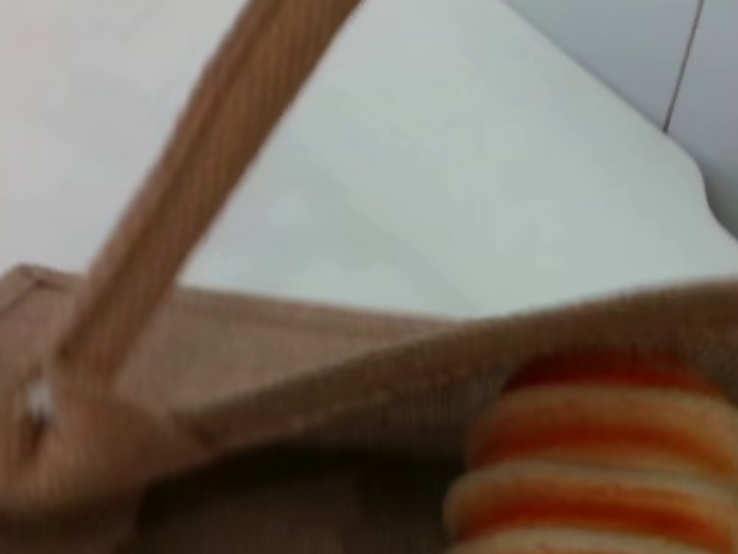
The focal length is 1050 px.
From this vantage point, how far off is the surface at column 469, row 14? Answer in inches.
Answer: approximately 25.2 in
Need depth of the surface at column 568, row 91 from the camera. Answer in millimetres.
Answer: approximately 571 mm
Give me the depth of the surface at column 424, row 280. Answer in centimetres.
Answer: approximately 43.5 cm
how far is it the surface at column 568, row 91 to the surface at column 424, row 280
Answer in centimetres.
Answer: approximately 19.0 cm
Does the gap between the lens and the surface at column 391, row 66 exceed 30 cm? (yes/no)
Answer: yes
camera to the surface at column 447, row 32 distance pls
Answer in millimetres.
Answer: approximately 621 mm
